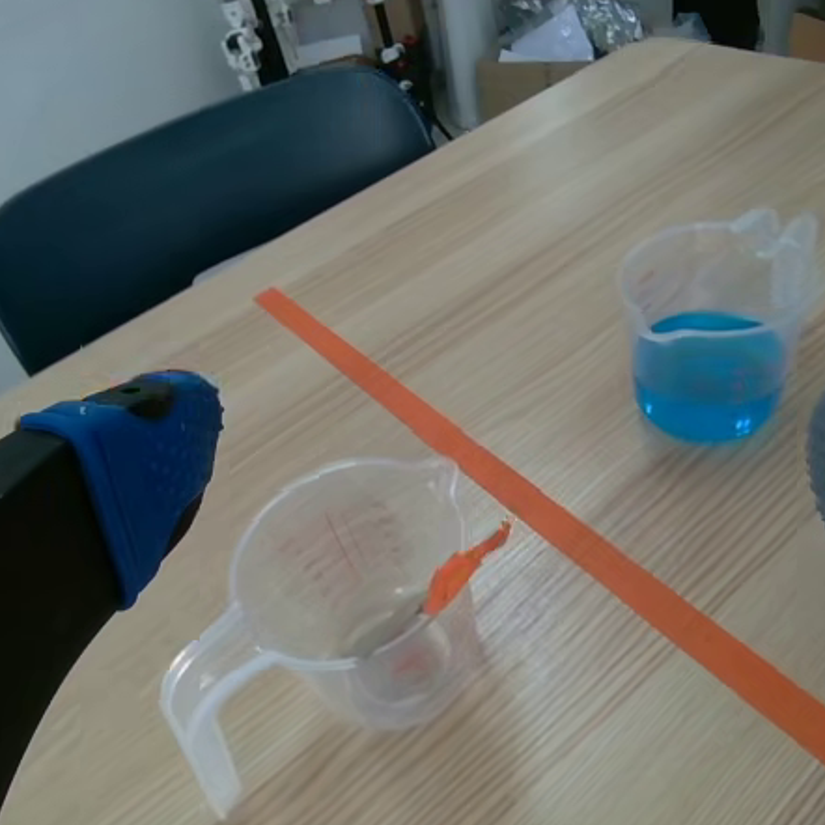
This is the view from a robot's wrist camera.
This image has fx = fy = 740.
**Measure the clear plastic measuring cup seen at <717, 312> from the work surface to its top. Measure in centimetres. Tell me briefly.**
It stands 8.6 cm high.

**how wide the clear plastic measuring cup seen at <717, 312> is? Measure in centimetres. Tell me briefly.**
Approximately 8.0 cm.

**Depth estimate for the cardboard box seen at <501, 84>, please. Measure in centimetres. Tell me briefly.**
Estimated at 214.3 cm.

